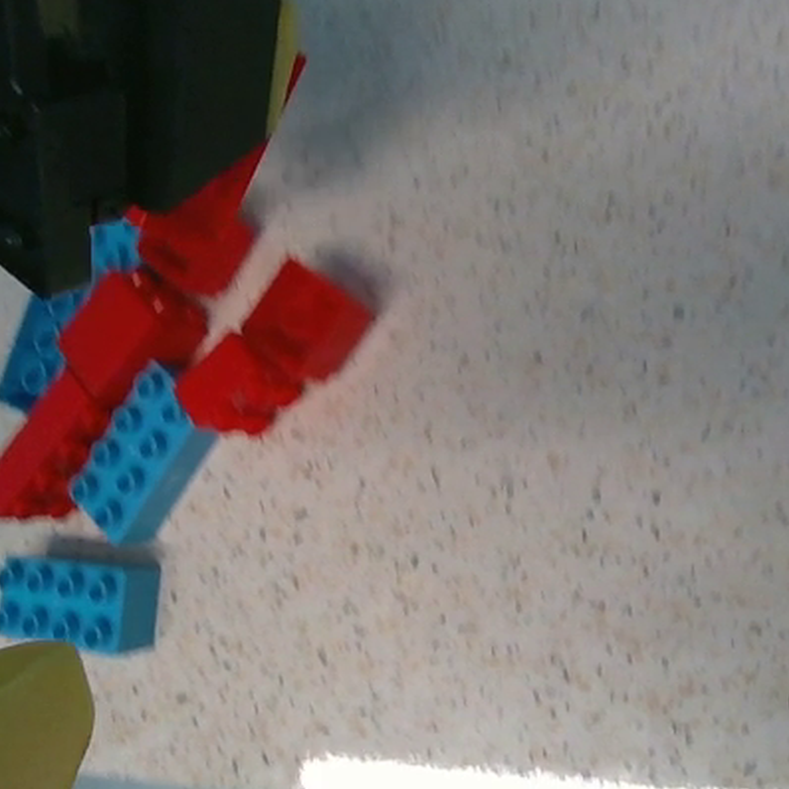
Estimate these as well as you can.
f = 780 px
> Going from the bottom of the image toward the top, which do you get to later: the blue brick @ [96, 607] or the red lego @ [135, 320]?
A: the red lego
B: the blue brick
A
> Suppose the picture is rotated 270 degrees counterclockwise. Is the red lego @ [135, 320] then in the top or bottom half?
A: bottom
B: top
B
